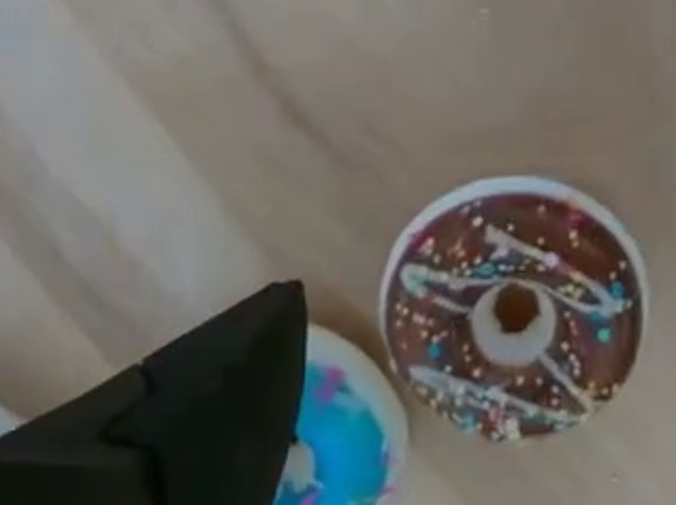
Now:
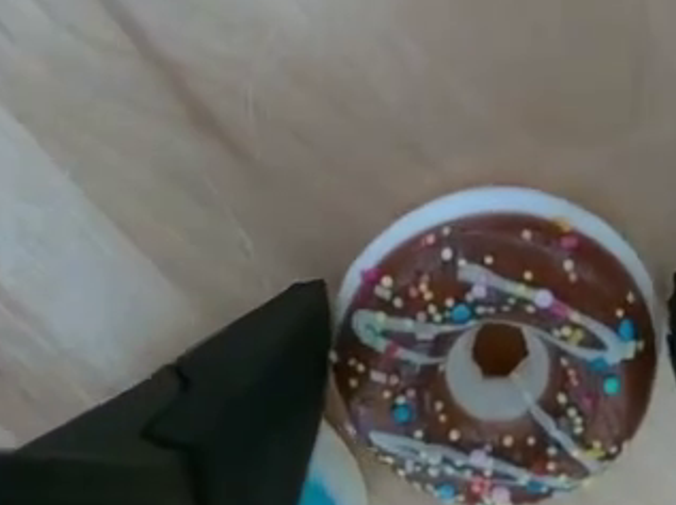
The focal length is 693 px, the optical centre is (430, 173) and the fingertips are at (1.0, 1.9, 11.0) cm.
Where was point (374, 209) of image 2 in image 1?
[423, 188]
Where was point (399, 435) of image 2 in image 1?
[432, 369]
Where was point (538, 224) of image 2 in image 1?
[550, 203]
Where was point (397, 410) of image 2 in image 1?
[432, 347]
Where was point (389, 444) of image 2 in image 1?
[424, 376]
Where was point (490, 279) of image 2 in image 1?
[511, 242]
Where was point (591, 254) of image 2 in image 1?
[591, 228]
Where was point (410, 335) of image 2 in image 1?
[445, 285]
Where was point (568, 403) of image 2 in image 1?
[569, 350]
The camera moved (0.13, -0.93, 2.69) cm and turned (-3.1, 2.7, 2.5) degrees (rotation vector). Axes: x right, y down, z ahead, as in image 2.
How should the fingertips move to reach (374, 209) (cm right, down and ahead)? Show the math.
Same point in image 1: (423, 188)
Lens distortion: small
Corrected for the turn = (423, 188) rotated by (3.1, -2.7, -2.5) degrees = (390, 151)
Disparity in y = 151 - 209 = -58 px
Pixels from centre = 151 - 173 = -22 px
Depth = (focal length * move down - pixels from centre * move ahead) / disparity = (693 * (-0.93) - (-22) * 2.69) / (-58) = (-644.49 - (-59.18)) / (-58) = -585.31 / (-58) = 10.1 cm
Right of the camera = (x - centre x) * depth / focal length = (374 - 430) * 10.1 / 693 = -0.8 cm
Down from the camera = (y - centre y) * depth / focal length = (209 - 173) * 10.1 / 693 = 0.5 cm
Offset = (right, down, depth) - fingertips = (-0.8, 0.5, 10.1) - (1.0, 1.9, 11.0) = (-1.8, -1.4, -0.9) cm
Would closing now pinch that exact spot? maybe
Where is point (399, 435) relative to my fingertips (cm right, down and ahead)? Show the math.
Same point in image 1: (432, 369)
Lens distortion: small
Corrected for the turn = (432, 369) rotated by (3.1, -2.7, -2.5) degrees = (407, 330)
Disparity in y = 330 - 435 = -105 px
Pixels from centre = 330 - 173 = 157 px
Depth = (focal length * move down - pixels from centre * move ahead) / disparity = (693 * (-0.93) - 157 * 2.69) / (-105) = (-644.49 - 422.33) / (-105) = -1066.82 / (-105) = 10.2 cm
Right of the camera = (x - centre x) * depth / focal length = (399 - 430) * 10.2 / 693 = -0.5 cm
Down from the camera = (y - centre y) * depth / focal length = (435 - 173) * 10.2 / 693 = 3.9 cm
Offset = (right, down, depth) - fingertips = (-0.5, 3.9, 10.2) - (1.0, 1.9, 11.0) = (-1.5, 2.0, -0.8) cm
Would closing now pinch that exact spot? maybe
